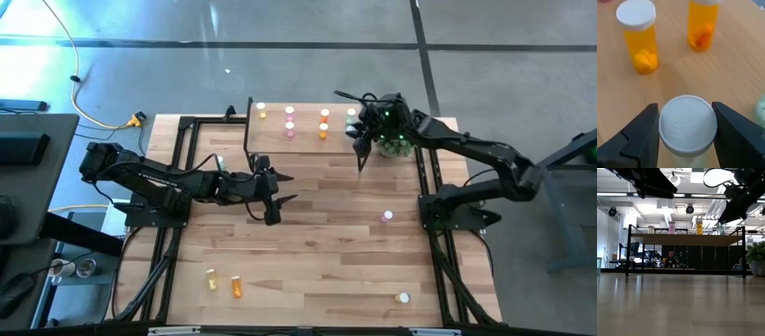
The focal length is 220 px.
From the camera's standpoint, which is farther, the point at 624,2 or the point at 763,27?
the point at 763,27

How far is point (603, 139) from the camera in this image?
16.3cm

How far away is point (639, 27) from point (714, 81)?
0.083 m

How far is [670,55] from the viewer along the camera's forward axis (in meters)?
0.204

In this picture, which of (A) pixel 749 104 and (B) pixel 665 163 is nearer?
(B) pixel 665 163

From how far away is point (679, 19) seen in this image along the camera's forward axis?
8.94 inches

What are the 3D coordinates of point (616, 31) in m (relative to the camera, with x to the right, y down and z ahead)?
(-0.065, -0.053, 0.217)

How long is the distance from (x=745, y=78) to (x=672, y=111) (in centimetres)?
11.4

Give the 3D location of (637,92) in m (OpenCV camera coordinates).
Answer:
(-0.036, 0.007, 0.182)

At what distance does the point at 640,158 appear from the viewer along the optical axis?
0.199ft

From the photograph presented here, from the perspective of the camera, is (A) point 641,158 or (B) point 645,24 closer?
(A) point 641,158

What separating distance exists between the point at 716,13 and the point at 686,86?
0.211ft

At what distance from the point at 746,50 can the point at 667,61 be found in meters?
0.075

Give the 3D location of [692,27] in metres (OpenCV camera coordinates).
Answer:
(0.010, -0.047, 0.184)

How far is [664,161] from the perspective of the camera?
16.0cm

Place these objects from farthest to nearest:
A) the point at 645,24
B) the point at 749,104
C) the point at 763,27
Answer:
the point at 763,27, the point at 749,104, the point at 645,24

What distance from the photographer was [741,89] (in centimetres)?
18.7

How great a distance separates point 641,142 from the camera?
67mm

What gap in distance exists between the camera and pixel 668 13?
23.1cm

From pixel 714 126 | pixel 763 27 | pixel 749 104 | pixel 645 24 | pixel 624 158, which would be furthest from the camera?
pixel 763 27

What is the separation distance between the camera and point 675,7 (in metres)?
0.236
